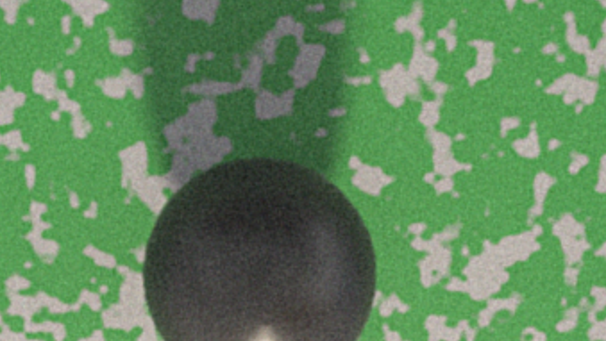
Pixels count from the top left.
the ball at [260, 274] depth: 5.7 inches
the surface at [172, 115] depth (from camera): 7.6 inches
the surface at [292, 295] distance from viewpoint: 5.8 inches
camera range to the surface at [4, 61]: 7.2 inches
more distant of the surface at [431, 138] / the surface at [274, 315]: the surface at [431, 138]
